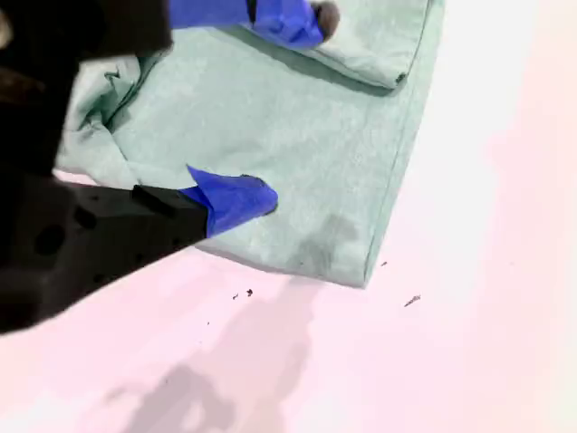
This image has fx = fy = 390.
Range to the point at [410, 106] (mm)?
I'd estimate 162 mm.

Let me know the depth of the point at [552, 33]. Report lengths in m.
Maybe 0.156 m.

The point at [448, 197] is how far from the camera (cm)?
It's about 15.1 cm away.

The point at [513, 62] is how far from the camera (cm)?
Approximately 15.9 cm.

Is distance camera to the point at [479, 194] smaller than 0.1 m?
No.

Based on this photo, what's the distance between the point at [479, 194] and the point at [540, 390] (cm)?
About 7.4 cm.

